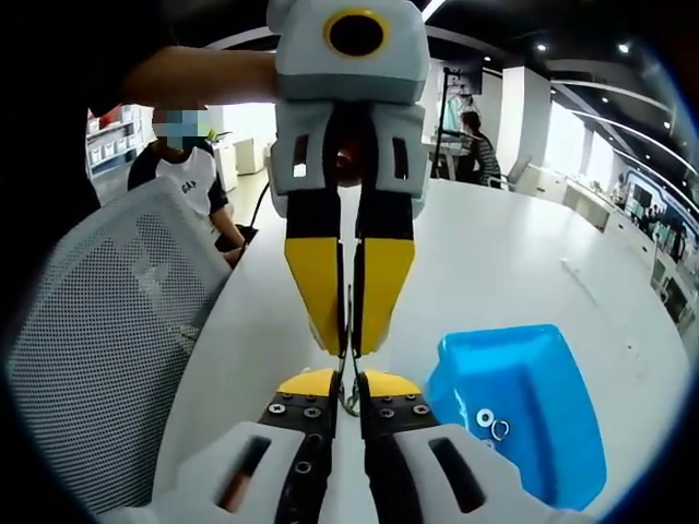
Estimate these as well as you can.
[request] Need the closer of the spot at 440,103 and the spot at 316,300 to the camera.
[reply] spot at 316,300
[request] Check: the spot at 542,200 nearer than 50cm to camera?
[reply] No
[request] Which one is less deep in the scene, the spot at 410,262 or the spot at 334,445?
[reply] spot at 410,262
